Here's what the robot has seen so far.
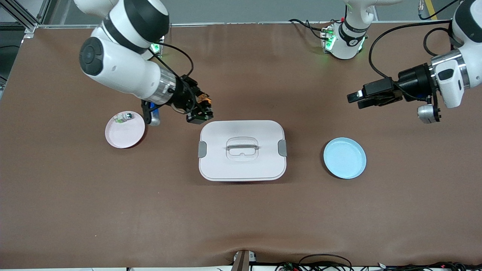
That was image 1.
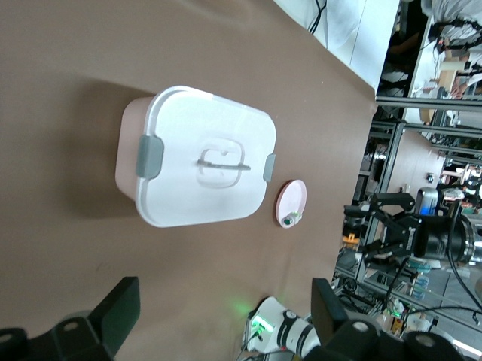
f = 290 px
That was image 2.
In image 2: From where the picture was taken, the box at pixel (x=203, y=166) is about five hundred thirty millimetres away.
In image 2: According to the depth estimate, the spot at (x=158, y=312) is seven hundred thirty-two millimetres from the camera.
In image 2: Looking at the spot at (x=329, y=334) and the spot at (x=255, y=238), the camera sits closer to the spot at (x=329, y=334).
